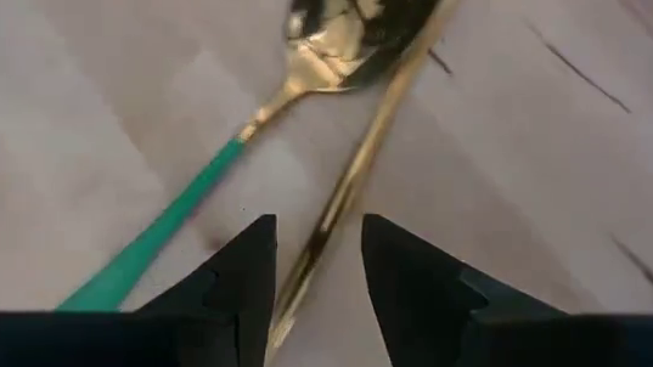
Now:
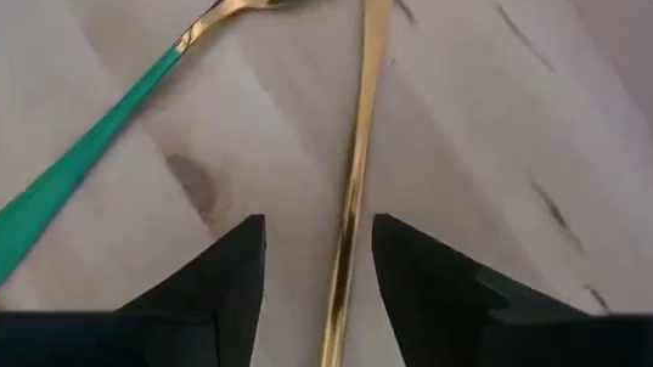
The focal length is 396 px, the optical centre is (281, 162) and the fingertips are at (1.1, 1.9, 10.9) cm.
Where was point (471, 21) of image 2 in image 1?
[517, 64]
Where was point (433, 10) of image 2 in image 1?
[472, 58]
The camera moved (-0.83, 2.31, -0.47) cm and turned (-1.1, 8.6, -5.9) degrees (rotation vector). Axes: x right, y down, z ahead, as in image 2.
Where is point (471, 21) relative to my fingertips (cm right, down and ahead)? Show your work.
Same point in image 1: (517, 64)
Lens distortion: small
Without the rotation = (517, 64) rotated by (1.1, -8.6, 5.9) degrees = (452, 84)
Shift in y = 84 - 21 = 63 px
Pixels from centre = 84 - 162 = -78 px
Depth = (focal length * move down - pixels from centre * move ahead) / shift = (396 * 2.31 - (-78) * (-0.47)) / 63 = (914.76 - 36.66) / 63 = 878.1 / 63 = 13.9 cm
Right of the camera = (x - centre x) * depth / focal length = (471 - 281) * 13.9 / 396 = 6.7 cm
Down from the camera = (y - centre y) * depth / focal length = (21 - 162) * 13.9 / 396 = -4.9 cm
From the fingertips = (right, down, depth) - fingertips = (6.7, -4.9, 13.9) - (1.1, 1.9, 10.9) = (5.6, -6.8, 3.0) cm
Would the fingertips close on that exact spot? no
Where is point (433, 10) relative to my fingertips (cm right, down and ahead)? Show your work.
Same point in image 1: (472, 58)
Lens distortion: small
Without the rotation = (472, 58) rotated by (1.1, -8.6, 5.9) degrees = (413, 72)
Shift in y = 72 - 10 = 62 px
Pixels from centre = 72 - 162 = -90 px
Depth = (focal length * move down - pixels from centre * move ahead) / shift = (396 * 2.31 - (-90) * (-0.47)) / 62 = (914.76 - 42.3) / 62 = 872.46 / 62 = 14.1 cm
Right of the camera = (x - centre x) * depth / focal length = (433 - 281) * 14.1 / 396 = 5.4 cm
Down from the camera = (y - centre y) * depth / focal length = (10 - 162) * 14.1 / 396 = -5.4 cm
From the fingertips = (right, down, depth) - fingertips = (5.4, -5.4, 14.1) - (1.1, 1.9, 10.9) = (4.3, -7.3, 3.2) cm
Would the fingertips close on that exact spot? no
